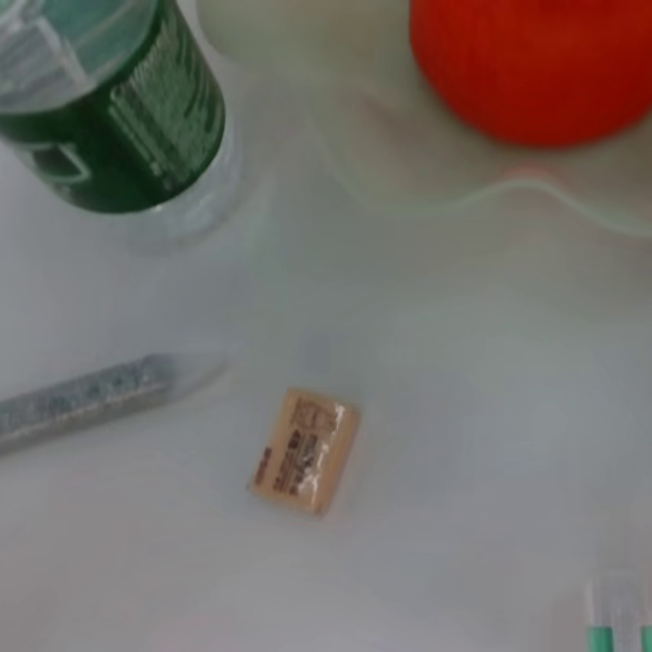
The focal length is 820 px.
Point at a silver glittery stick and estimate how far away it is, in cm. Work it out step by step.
Location: (98, 400)
Opposite edges: (92, 373), (108, 422)
Size in pixels = √((108 - 92)² + (422 - 373)²) = 52 px
True size ≈ 1.6 cm
Distance from the camera = focal length · true size / size in pixels = 820 · 1.6 / 52 = 25.2 cm
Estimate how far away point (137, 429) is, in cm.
25.1
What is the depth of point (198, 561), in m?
0.24
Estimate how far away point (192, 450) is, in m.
0.25
